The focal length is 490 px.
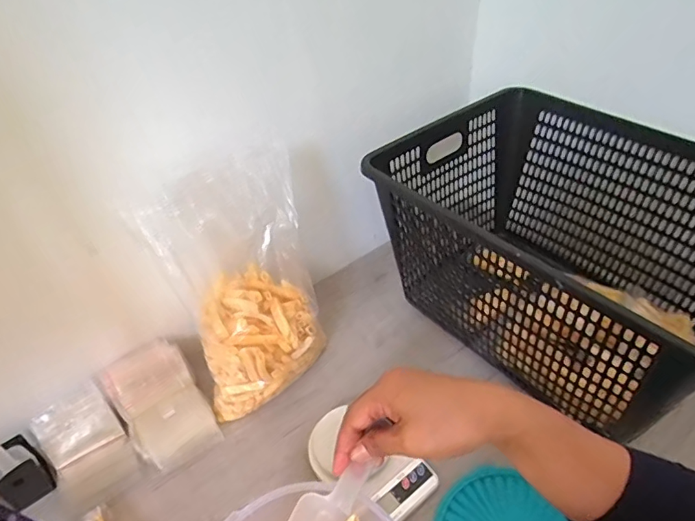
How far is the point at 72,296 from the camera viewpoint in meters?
0.720

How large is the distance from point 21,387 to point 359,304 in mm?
573

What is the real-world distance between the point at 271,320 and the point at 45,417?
0.363 m

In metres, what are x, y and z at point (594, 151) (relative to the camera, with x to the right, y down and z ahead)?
(0.452, -0.199, 0.891)

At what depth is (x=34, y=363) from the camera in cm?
72.2

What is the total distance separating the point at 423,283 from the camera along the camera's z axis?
2.770 feet

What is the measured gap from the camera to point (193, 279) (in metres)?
0.701

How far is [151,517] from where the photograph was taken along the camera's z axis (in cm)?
69.9

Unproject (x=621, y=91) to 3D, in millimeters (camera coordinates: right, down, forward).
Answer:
(464, -287, 826)

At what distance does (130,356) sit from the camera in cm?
82.2

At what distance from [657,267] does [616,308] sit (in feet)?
1.535

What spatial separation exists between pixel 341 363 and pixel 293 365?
0.119 metres

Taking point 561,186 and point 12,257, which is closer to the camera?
point 12,257

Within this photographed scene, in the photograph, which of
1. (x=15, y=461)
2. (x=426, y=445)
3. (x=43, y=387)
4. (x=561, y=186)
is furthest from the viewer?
(x=561, y=186)

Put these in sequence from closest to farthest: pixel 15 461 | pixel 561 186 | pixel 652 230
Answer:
pixel 15 461 < pixel 652 230 < pixel 561 186

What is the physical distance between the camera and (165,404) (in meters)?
0.768

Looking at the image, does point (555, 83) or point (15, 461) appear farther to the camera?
point (555, 83)

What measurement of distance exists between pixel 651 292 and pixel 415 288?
44.7 centimetres

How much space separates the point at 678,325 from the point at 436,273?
0.404m

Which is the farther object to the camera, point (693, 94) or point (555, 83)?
point (555, 83)

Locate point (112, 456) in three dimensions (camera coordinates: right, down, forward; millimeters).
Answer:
(-344, 287, 715)

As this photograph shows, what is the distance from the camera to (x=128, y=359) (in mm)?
817

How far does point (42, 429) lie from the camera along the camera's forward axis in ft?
2.372
